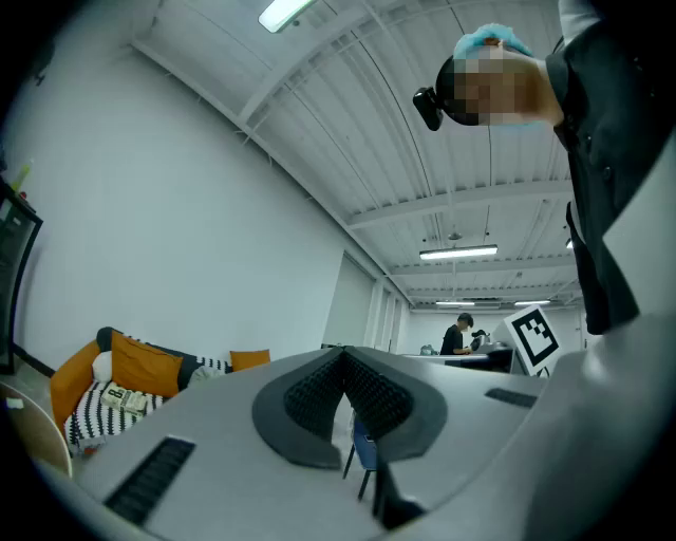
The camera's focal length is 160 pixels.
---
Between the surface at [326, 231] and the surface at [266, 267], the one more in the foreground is the surface at [266, 267].
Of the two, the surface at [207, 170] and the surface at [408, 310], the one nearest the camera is the surface at [207, 170].
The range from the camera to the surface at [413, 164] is 1.43 m.
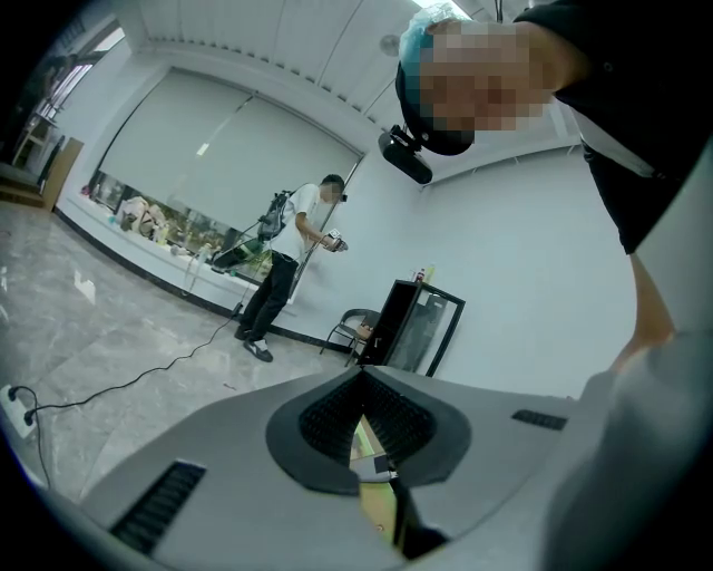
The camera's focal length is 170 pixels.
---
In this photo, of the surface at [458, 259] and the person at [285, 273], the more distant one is the surface at [458, 259].
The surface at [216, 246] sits 1.45 m from the camera.
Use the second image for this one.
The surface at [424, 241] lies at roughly 2.02 m from the camera.
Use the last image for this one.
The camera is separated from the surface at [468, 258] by 1.42 m.
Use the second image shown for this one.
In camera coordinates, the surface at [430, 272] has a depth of 1.32 m.
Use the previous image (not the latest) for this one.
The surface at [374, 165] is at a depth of 1.57 m.
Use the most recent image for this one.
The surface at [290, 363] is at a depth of 1.28 m.
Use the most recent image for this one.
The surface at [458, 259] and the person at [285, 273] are 1.57 m apart.
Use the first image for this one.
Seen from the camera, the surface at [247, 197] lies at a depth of 1.37 m.
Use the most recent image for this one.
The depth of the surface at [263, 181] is 1.54 m.
